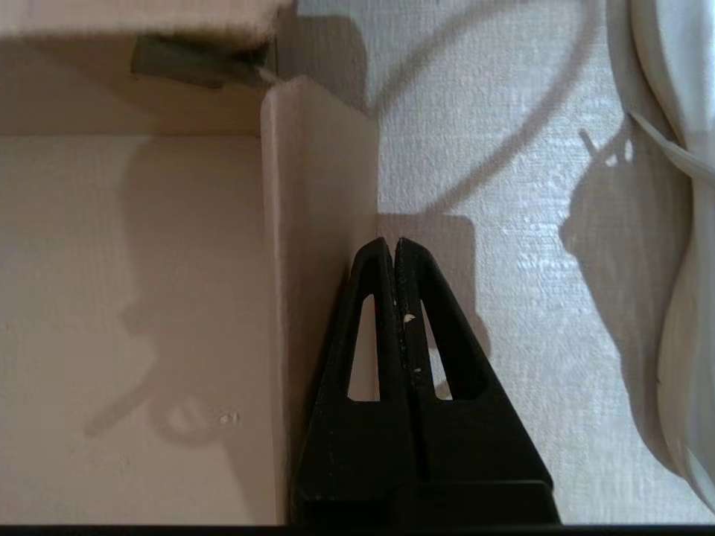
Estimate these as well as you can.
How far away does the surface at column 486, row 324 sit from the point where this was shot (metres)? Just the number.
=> 0.191
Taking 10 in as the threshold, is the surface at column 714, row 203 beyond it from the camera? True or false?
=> False
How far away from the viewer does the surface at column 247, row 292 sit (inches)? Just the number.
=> 7.7
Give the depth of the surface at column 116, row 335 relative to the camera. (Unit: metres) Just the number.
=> 0.216
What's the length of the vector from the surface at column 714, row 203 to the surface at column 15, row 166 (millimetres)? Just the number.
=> 266
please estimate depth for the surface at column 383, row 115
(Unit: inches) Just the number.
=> 7.2
